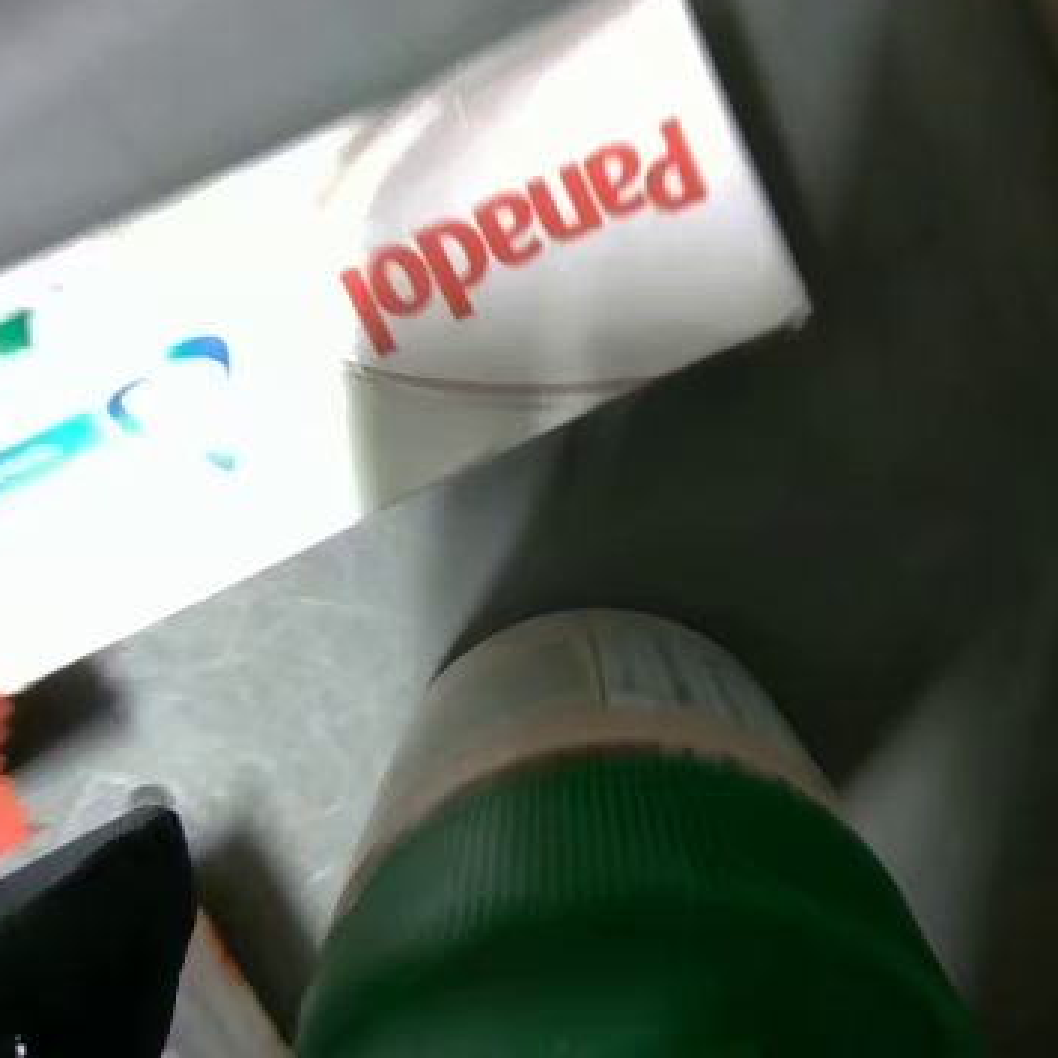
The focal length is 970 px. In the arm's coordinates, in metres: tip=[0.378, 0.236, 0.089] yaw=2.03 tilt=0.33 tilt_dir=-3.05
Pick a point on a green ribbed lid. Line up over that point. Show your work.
Green ribbed lid: pixel (630, 907)
Spot straight below the gripper: (631, 864)
Offset right in the image: about -0.002 m
Offset up in the image: about 0.007 m (measured parallel to the ground, though from here the point appears below the landing spot)
Image right, in the arm's axes = (cos(yaw), sin(yaw)) = (cos(2.03), sin(2.03)) = (-0.443, 0.896)
Image up, in the arm's axes = (-sin(yaw), cos(yaw)) = (-0.896, -0.443)
Move = offset right * image right + offset up * image up = -0.002 * (-0.443, 0.896) + 0.007 * (-0.896, -0.443) = (-0.005, -0.005) m
New position = tip + move = (0.378, 0.236) + (-0.005, -0.005) = (0.373, 0.231) m
Distance to move = sqrt((-0.005)^2 + (-0.005)^2) = 0.007 m
Lined up before the move (within 0.02 m)? 0.007 < 0.02, so yes
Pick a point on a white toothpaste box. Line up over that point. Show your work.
White toothpaste box: pixel (114, 427)
Spot straight below the gripper: (631, 864)
Offset right in the image: about -0.060 m
Offset up in the image: about 0.041 m
Image right, in the arm's axes = (cos(yaw), sin(yaw)) = (cos(2.03), sin(2.03)) = (-0.443, 0.896)
Image up, in the arm's axes = (-sin(yaw), cos(yaw)) = (-0.896, -0.443)
Move = offset right * image right + offset up * image up = -0.060 * (-0.443, 0.896) + 0.041 * (-0.896, -0.443) = (-0.010, -0.072) m
New position = tip + move = (0.378, 0.236) + (-0.010, -0.072) = (0.368, 0.164) m
Distance to move = sqrt((-0.010)^2 + (-0.072)^2) = 0.073 m
Lined up before the move (within 0.02 m)? 0.073 >= 0.02, so no
